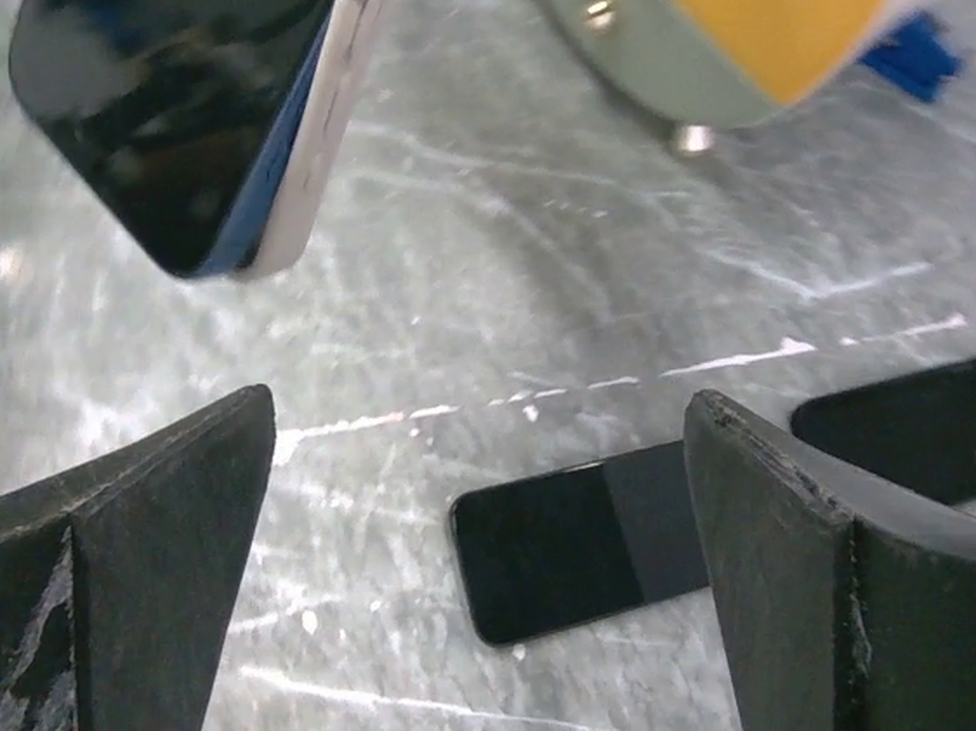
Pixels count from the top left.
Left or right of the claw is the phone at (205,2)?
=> left
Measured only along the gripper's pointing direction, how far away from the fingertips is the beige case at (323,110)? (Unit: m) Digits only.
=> 0.023
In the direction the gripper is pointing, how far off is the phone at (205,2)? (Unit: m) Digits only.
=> 0.036
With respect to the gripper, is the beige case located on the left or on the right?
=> left
